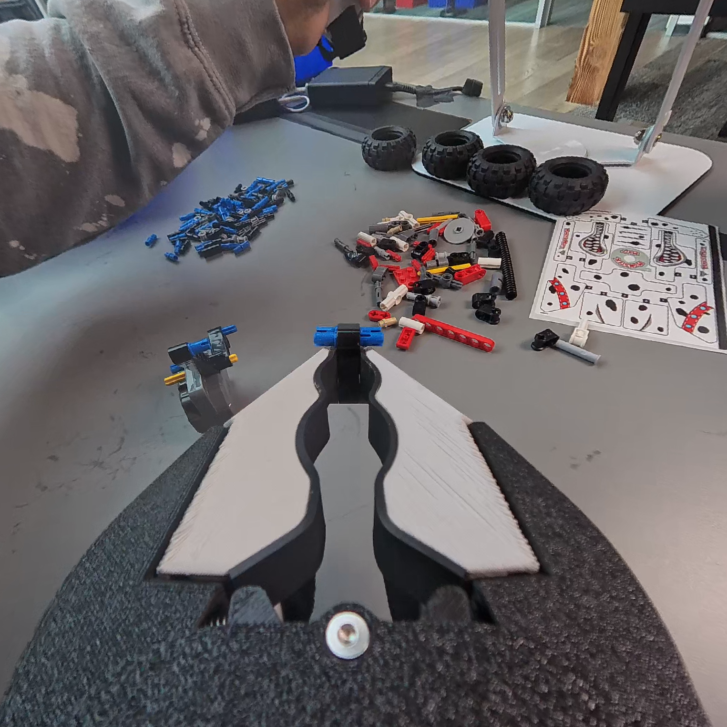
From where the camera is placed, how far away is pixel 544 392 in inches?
8.53

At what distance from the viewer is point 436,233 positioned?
0.319 m

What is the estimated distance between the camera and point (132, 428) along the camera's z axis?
8.94 inches

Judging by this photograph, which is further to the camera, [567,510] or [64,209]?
[64,209]

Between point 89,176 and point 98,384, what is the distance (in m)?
0.133

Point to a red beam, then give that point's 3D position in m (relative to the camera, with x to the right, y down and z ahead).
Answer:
(459, 333), at (0.059, -0.017, 0.243)

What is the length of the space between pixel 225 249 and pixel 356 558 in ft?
0.935

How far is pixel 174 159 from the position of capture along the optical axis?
0.884ft

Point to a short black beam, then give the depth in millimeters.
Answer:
(348, 362), 137 millimeters

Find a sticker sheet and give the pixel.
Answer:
[632,277]

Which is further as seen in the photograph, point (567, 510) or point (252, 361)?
point (252, 361)

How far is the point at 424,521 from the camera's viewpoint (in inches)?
2.77

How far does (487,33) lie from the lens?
3.431 meters

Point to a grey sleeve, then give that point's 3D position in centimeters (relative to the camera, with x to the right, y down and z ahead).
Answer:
(43, 104), at (-18.2, -14.6, 22.3)

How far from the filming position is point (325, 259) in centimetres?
32.2

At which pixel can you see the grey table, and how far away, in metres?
(588, 476), 0.183 metres

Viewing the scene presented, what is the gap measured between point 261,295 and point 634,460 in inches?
10.17

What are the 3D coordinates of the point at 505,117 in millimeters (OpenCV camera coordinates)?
(142, -246, 412)

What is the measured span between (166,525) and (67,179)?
0.879 ft

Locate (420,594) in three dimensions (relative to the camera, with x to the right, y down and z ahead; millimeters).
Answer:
(11, 44, 70)

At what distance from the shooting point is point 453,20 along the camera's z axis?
3907 mm

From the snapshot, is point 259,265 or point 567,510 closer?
point 567,510
